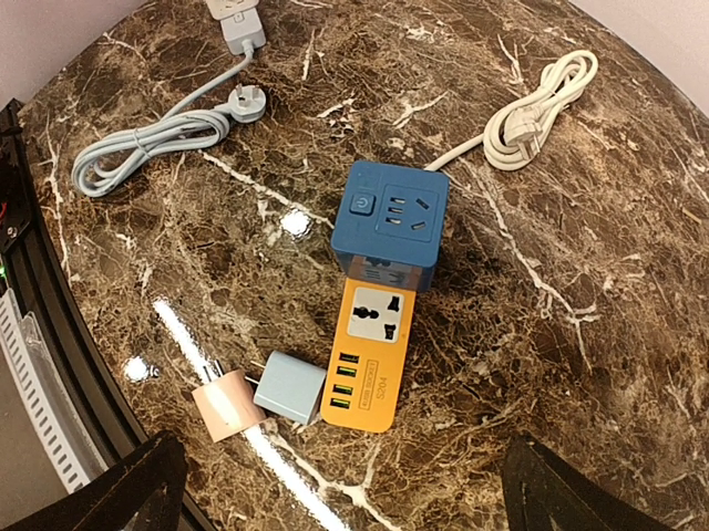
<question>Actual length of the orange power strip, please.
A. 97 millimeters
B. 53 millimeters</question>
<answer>A</answer>
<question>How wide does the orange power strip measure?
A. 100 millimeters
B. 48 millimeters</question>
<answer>B</answer>
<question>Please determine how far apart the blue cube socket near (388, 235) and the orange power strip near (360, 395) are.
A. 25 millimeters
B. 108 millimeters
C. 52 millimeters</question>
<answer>B</answer>
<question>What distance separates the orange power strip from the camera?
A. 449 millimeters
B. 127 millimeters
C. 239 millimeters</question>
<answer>C</answer>
